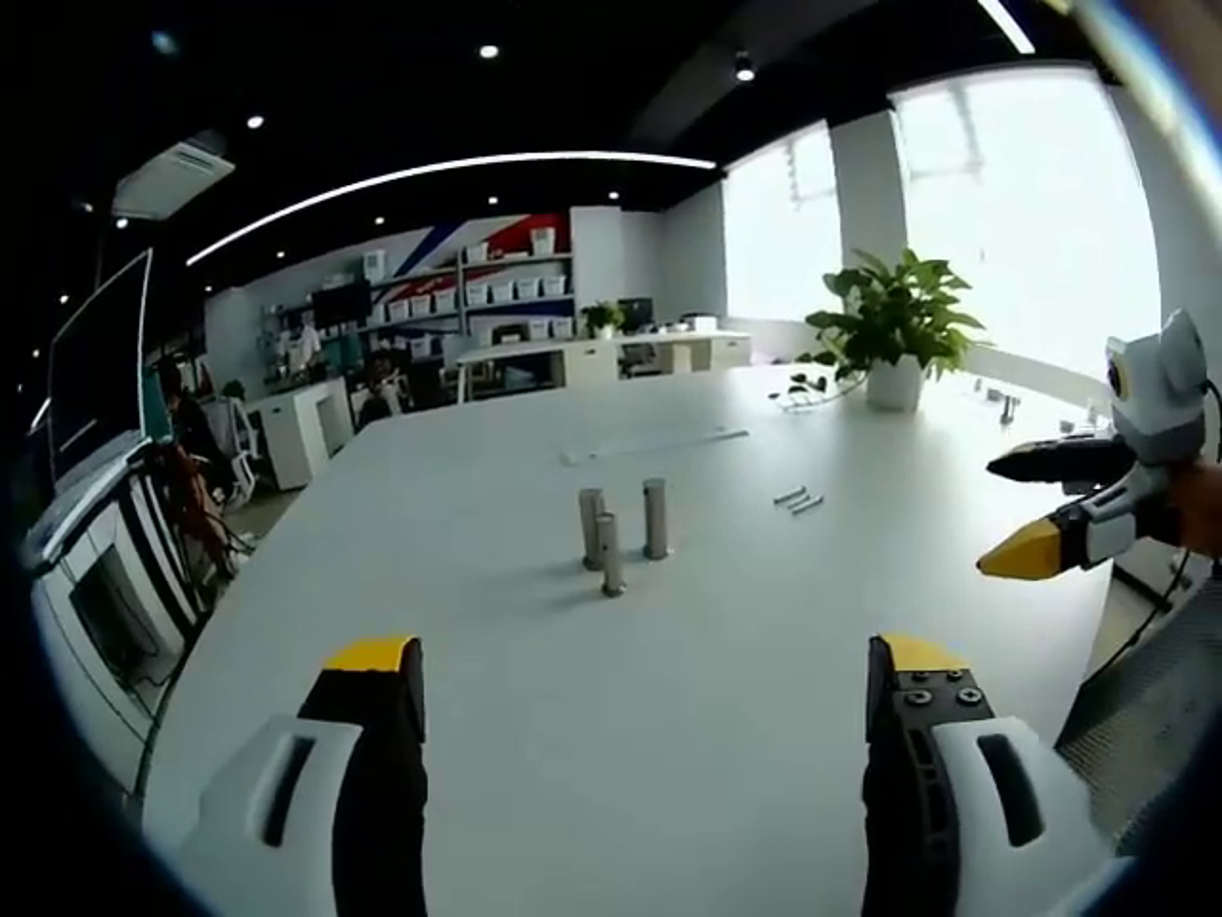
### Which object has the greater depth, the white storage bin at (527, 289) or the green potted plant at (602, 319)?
the white storage bin

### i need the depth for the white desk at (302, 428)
235.6 cm

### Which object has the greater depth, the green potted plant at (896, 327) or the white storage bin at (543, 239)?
the white storage bin

